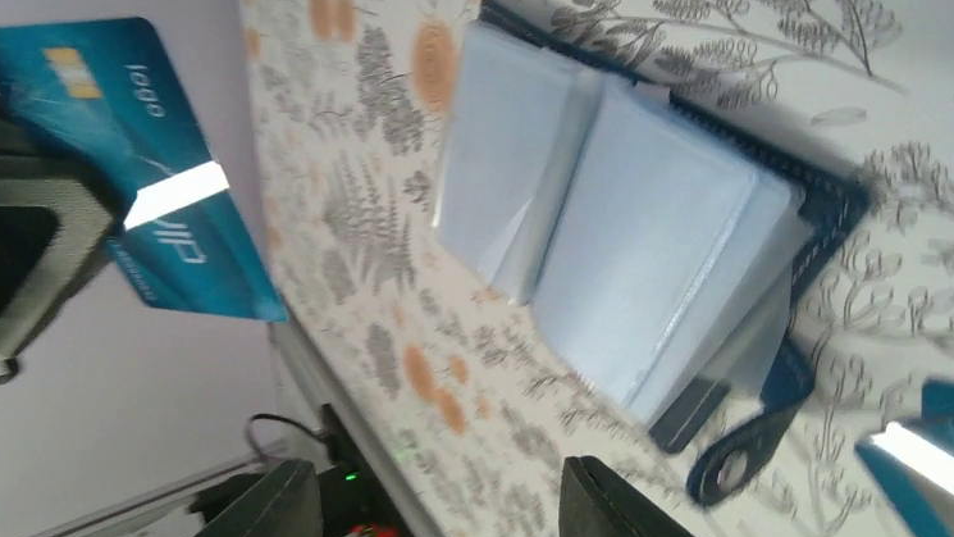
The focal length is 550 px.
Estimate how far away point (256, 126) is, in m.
0.568
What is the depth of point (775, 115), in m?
0.139
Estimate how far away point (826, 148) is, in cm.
13.1
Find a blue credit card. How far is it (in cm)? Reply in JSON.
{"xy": [81, 74], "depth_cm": 11.8}
